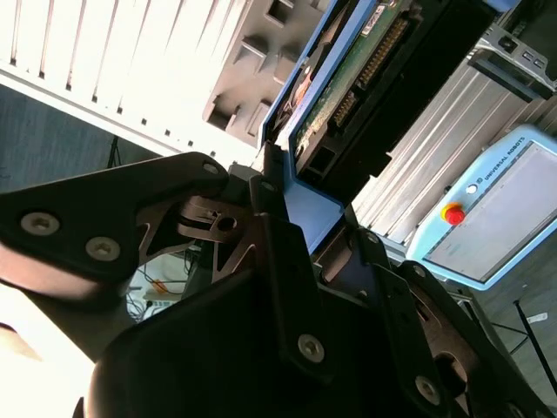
[INFO] closer to camera (the point at (449, 354) vs the point at (422, 135)): point at (449, 354)
[INFO] the point at (547, 114) z distance from camera (centimetres): 53.2
[INFO] the point at (445, 215) depth estimate (centimetres): 57.1
